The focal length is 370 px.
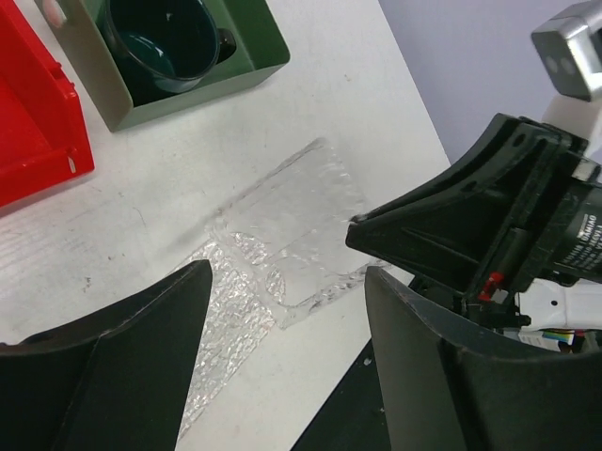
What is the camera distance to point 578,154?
0.575ft

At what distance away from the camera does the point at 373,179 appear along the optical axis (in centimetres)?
55.6

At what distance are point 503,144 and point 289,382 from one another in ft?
1.054

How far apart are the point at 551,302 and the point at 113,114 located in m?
0.510

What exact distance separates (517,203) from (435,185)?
4.9 cm

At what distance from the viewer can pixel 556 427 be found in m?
0.043

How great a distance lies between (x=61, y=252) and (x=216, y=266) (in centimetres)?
13.5

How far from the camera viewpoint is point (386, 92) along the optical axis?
61.3cm

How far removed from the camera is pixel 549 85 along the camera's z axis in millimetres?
583

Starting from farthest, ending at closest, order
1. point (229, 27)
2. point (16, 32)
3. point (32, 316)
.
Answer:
point (229, 27)
point (32, 316)
point (16, 32)

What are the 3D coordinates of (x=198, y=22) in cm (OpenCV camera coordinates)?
(-8.6, -17.7, 31.2)

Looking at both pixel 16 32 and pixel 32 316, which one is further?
pixel 32 316

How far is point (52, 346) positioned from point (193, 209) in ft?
1.013

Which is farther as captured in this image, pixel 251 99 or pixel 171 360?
pixel 251 99

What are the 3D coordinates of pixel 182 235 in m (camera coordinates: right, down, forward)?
(-0.111, 0.006, 0.354)

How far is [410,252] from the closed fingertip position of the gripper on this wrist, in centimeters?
10.8

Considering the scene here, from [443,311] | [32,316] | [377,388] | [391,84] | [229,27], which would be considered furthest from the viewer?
[391,84]

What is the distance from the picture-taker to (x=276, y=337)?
405 mm

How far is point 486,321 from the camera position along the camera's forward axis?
0.470 m

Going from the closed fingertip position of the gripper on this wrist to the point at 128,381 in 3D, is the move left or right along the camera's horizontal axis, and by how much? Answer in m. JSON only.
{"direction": "left", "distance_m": 0.033}

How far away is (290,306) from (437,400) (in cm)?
34.8

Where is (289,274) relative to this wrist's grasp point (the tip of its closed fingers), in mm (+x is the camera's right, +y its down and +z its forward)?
(-6, 33, 258)

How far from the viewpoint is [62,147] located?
0.864ft

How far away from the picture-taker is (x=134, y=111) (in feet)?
0.941

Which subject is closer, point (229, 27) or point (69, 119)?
point (69, 119)

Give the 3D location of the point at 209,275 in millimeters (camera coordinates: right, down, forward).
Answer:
(-37, 19, 153)

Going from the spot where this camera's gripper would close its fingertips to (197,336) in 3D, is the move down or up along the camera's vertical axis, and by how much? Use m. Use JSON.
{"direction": "down", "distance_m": 0.022}
